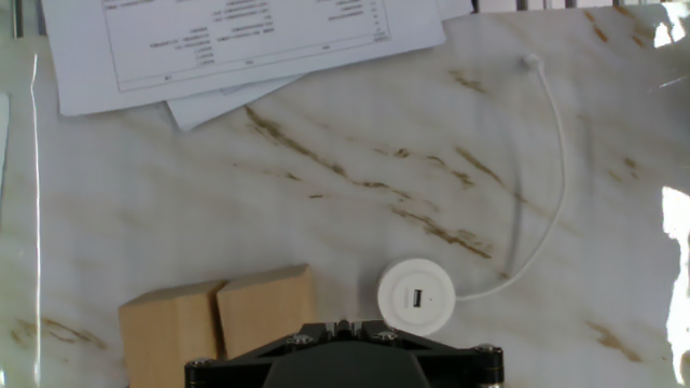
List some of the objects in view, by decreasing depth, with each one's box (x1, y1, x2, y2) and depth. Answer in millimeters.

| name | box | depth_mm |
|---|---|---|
| white paper sheet | [167, 0, 472, 131] | 382 |
| white paper sheet | [43, 0, 445, 115] | 381 |
| wooden block | [218, 265, 317, 359] | 328 |
| wooden block | [119, 281, 225, 388] | 324 |

